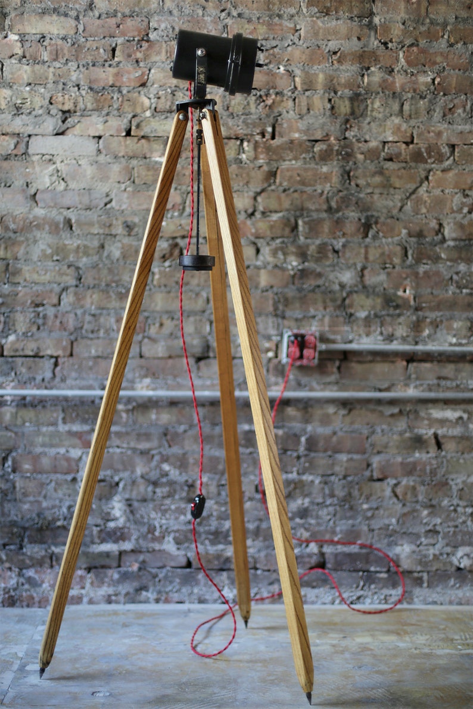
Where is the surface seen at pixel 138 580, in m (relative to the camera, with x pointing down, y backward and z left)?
(0.75, -1.85, 0.32)

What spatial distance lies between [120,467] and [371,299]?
3.26 ft

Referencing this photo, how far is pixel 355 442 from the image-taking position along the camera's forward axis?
1.86 m

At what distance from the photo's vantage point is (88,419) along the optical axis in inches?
72.4

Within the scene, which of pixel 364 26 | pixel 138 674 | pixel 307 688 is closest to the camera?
pixel 307 688

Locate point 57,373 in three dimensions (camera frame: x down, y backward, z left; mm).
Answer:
(62, -1833, 586)

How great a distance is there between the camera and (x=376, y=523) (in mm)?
1863

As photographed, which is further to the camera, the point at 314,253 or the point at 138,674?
the point at 314,253

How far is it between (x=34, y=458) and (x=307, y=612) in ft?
3.35

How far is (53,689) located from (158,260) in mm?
1238

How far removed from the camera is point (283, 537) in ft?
3.94

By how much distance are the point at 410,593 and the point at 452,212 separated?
127 cm

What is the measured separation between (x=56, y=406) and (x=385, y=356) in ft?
3.58

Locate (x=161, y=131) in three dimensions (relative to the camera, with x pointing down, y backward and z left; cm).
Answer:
(-71, -179, 24)

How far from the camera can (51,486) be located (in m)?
1.84

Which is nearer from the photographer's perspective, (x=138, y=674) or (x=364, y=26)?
(x=138, y=674)

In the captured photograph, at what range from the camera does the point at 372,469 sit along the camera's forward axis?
1.86 m

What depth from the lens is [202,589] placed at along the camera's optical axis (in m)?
1.86

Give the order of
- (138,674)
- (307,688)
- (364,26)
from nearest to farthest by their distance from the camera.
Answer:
(307,688), (138,674), (364,26)

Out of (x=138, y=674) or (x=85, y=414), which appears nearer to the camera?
(x=138, y=674)

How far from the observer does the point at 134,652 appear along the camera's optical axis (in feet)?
5.16

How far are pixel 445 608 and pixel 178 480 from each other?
98 centimetres

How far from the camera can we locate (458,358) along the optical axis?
6.08 feet
